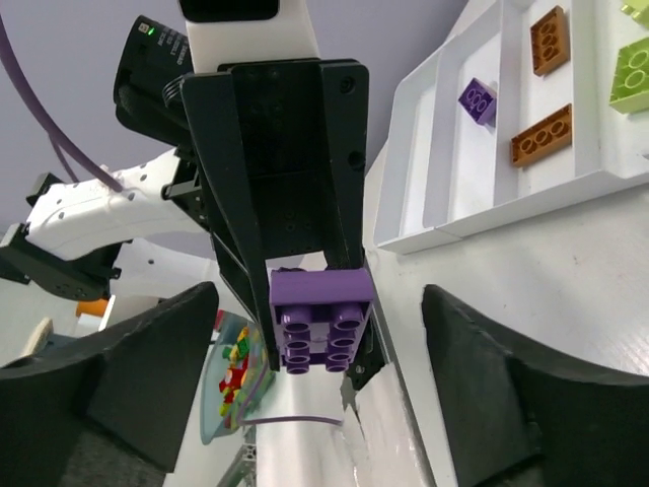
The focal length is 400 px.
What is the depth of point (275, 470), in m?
0.75
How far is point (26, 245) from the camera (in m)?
0.38
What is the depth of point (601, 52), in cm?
33.9
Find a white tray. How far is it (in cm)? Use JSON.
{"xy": [426, 218], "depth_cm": 46.4}
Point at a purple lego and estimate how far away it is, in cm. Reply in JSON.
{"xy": [319, 317], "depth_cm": 12.6}
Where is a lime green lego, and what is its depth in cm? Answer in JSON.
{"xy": [634, 76], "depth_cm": 28.8}
